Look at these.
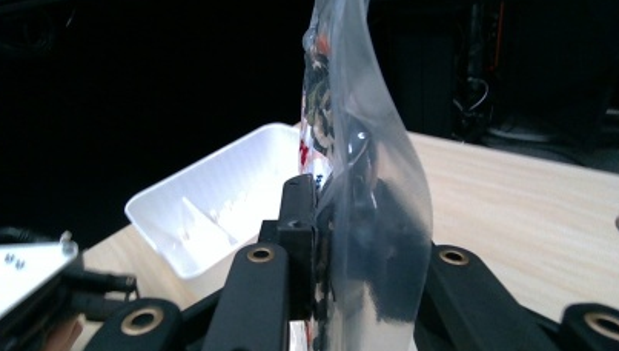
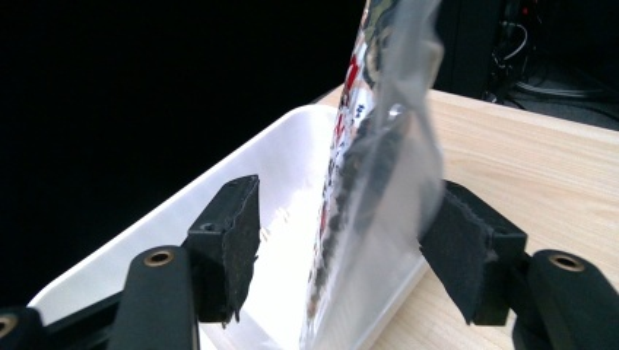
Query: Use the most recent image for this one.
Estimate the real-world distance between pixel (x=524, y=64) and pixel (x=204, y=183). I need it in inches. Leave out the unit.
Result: 64.8
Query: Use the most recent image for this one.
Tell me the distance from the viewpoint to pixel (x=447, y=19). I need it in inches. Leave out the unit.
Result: 44.3
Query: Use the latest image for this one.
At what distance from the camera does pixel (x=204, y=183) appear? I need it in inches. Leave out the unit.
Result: 9.1
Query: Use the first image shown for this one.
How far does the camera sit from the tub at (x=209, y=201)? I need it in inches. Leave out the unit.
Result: 18.7
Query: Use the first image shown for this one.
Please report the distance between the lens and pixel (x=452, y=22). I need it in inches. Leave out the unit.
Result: 49.2
